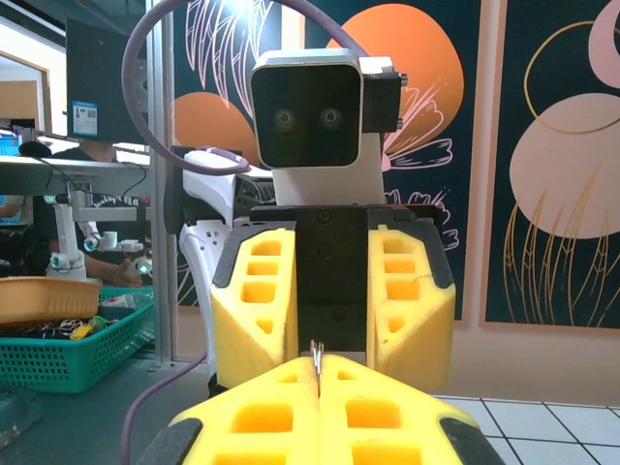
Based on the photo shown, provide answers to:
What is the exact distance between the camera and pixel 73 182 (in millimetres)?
779

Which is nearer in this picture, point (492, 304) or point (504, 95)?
point (504, 95)

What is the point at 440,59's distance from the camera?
0.662 metres

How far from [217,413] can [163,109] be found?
755mm

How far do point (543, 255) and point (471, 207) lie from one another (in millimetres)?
157

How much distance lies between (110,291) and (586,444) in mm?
948

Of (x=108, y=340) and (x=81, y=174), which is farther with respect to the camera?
(x=81, y=174)

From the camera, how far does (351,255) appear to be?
0.172 meters

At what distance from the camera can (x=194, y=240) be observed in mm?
485

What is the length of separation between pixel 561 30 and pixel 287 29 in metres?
0.468

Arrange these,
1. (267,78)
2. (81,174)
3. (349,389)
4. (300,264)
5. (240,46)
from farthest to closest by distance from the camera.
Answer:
(81,174), (240,46), (300,264), (267,78), (349,389)

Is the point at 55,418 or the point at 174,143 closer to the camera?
the point at 55,418

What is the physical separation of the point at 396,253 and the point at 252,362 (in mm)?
69

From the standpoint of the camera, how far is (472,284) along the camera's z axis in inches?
27.87

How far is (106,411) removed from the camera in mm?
593

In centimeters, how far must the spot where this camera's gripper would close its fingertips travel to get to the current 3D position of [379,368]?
1.6

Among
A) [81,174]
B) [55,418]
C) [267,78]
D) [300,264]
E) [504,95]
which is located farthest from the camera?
[81,174]

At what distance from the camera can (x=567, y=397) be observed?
69.4cm

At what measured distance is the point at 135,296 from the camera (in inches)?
35.11

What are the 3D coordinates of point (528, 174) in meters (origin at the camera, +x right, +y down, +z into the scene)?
(0.390, -0.110, 0.678)

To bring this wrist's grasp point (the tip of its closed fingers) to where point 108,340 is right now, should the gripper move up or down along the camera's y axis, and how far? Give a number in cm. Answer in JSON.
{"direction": "down", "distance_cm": 15.1}

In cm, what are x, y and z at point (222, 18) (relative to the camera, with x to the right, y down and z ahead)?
(-16.2, -40.3, 70.4)

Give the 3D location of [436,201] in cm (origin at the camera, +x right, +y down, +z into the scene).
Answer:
(23.2, -6.5, 69.9)

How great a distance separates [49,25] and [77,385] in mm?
3809

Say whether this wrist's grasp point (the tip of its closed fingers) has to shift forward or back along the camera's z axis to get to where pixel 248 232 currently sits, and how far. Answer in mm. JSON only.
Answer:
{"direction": "forward", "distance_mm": 64}

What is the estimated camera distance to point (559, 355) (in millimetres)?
695

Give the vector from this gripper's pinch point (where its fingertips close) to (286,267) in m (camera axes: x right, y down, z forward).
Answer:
(-0.010, -0.024, 0.039)
